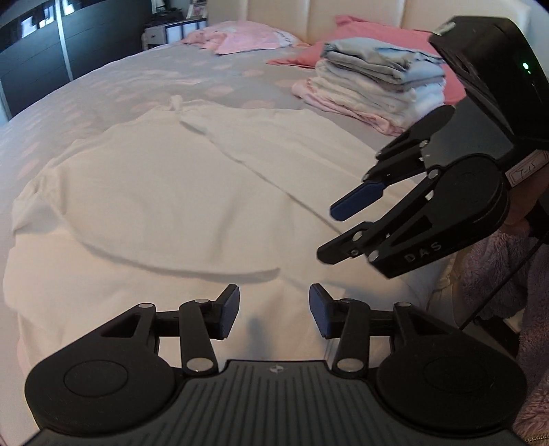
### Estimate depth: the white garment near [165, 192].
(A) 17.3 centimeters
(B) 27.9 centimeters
B

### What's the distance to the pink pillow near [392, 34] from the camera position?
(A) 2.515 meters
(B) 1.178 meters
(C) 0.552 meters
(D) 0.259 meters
C

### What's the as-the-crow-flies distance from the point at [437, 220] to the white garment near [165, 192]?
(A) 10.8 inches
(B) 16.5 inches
A

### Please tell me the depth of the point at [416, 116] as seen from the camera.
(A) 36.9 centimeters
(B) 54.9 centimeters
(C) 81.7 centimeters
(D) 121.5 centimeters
A

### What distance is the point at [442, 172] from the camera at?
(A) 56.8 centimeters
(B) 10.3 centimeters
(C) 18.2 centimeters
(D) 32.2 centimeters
B

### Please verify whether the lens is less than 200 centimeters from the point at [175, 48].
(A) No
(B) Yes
B

